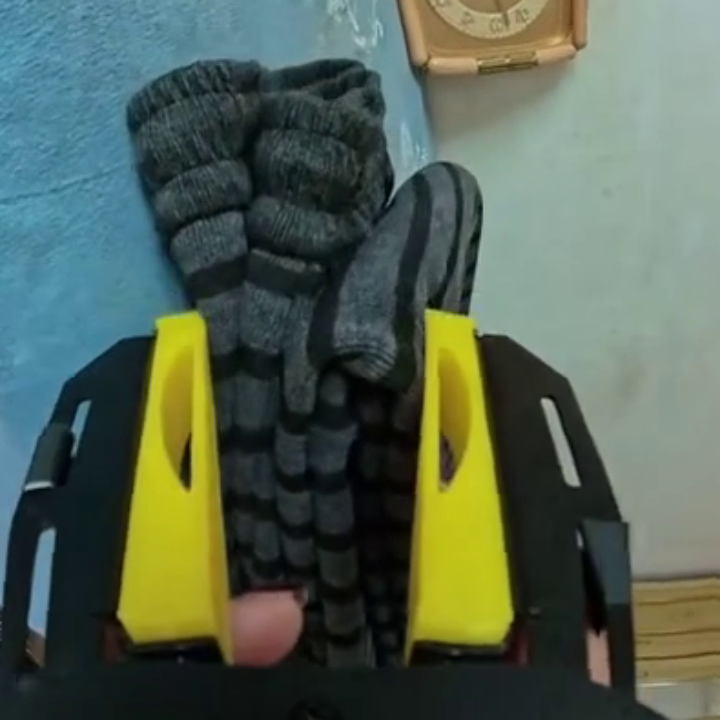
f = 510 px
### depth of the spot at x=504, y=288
Around 132.0 centimeters.

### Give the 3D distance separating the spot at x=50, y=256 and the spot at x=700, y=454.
Estimated: 192.1 centimeters.

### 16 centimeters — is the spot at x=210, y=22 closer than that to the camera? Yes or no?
No.

